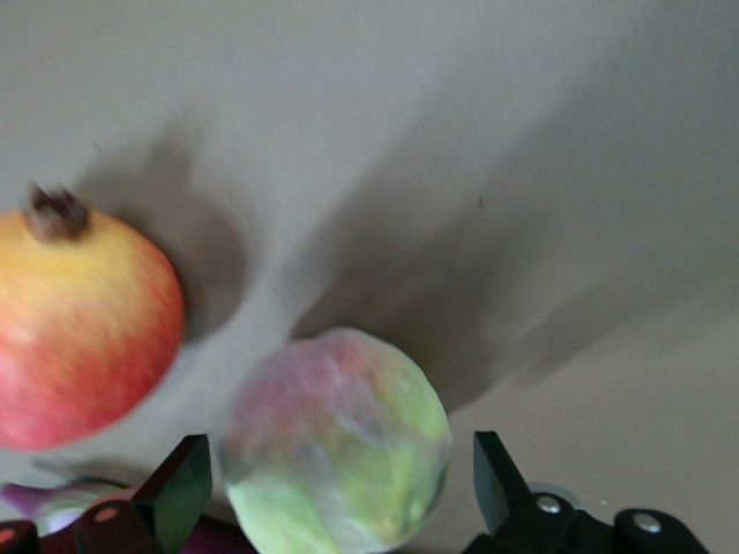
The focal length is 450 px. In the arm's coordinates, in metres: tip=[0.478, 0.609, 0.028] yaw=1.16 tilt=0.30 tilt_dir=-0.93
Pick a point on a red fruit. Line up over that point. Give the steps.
Red fruit: pixel (81, 329)
Going straight down, the gripper lands at: (342, 441)
Error right in the image ≈ -0.065 m
Error up in the image ≈ 0.059 m
Image right, in the arm's axes = (cos(yaw), sin(yaw)) = (cos(1.16), sin(1.16)) = (0.399, 0.917)
Image up, in the arm's axes = (-sin(yaw), cos(yaw)) = (-0.917, 0.399)
Move = error right × image right + error up × image up = -0.065 × (0.399, 0.917) + 0.059 × (-0.917, 0.399) = (-0.080, -0.036) m
Goal = tip + move = (0.478, 0.609) + (-0.080, -0.036) = (0.398, 0.573) m
Distance to move = √((-0.080)² + (-0.036)²) = 0.088 m
Already lined up (within 0.02 m)? 0.088 ≥ 0.02, so no
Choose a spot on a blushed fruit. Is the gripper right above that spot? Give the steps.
Blushed fruit: pixel (337, 439)
Going straight down, the gripper lands at: (342, 441)
Error right in the image ≈ 0.005 m
Error up in the image ≈ 0.026 m
Image right, in the arm's axes = (cos(yaw), sin(yaw)) = (cos(1.16), sin(1.16)) = (0.399, 0.917)
Image up, in the arm's axes = (-sin(yaw), cos(yaw)) = (-0.917, 0.399)
Move = error right × image right + error up × image up = 0.005 × (0.399, 0.917) + 0.026 × (-0.917, 0.399) = (-0.022, 0.015) m
Goal = tip + move = (0.478, 0.609) + (-0.022, 0.015) = (0.456, 0.624) m
Distance to move = √((-0.022)² + 0.015²) = 0.027 m
Lined up (within 0.02 m)? 0.027 ≥ 0.02, so no
